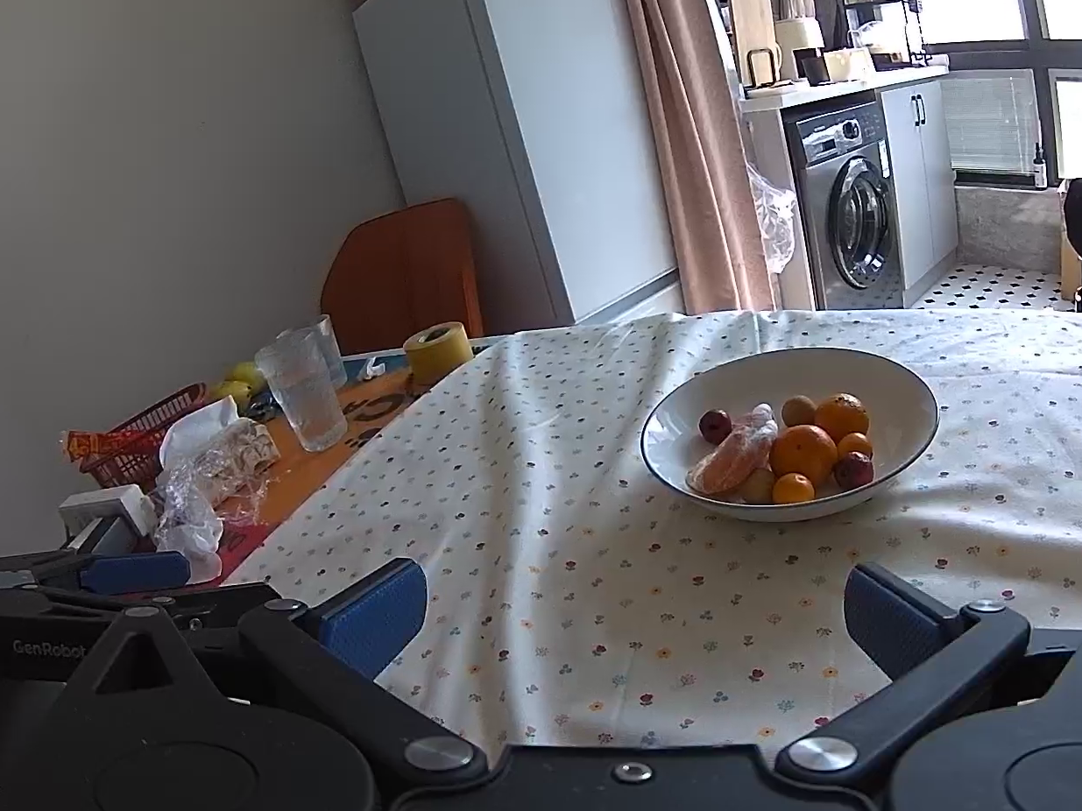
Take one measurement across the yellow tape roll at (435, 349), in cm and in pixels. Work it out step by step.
Actual size ≈ 7.9 cm
Opposite edges: (410, 365), (468, 340)
Apparent size = sqrt((468 - 410)^2 + (365 - 340)^2) = 63 px
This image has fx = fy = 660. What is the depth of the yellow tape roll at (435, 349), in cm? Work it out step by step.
Distance = focal length * actual size / apparent size = 660 * 7.9 / 63 = 82.8 cm
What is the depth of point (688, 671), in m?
0.32
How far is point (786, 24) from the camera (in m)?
2.01
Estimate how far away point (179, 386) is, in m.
1.22
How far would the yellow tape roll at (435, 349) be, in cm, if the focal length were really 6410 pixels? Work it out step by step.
Distance = focal length * actual size / apparent size = 6410 * 7.9 / 63 = 803.8 cm
